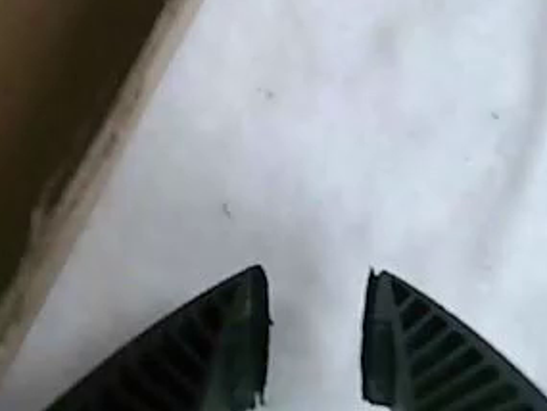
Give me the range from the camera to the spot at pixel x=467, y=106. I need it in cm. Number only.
17
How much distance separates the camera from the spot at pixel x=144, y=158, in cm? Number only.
16
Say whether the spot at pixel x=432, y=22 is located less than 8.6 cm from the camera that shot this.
No
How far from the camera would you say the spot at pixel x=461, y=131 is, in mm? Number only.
169
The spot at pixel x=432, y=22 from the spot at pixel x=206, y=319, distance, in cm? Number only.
8
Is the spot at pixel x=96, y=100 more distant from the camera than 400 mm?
No
